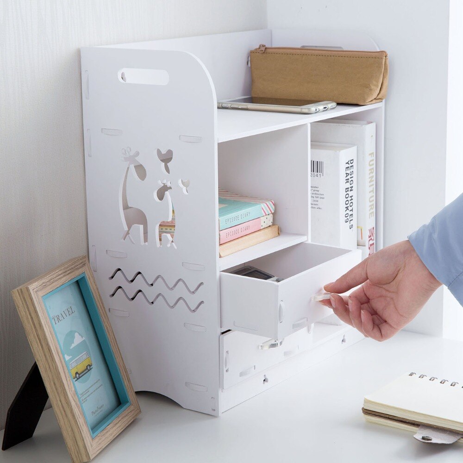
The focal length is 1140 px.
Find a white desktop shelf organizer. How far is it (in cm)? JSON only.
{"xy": [184, 274], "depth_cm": 134.8}
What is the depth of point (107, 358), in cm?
132.6
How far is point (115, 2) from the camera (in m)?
1.423
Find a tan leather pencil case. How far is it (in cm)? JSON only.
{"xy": [320, 74], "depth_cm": 157.0}
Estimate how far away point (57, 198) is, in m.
1.378
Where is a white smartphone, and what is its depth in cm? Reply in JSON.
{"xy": [276, 104], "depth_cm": 152.3}
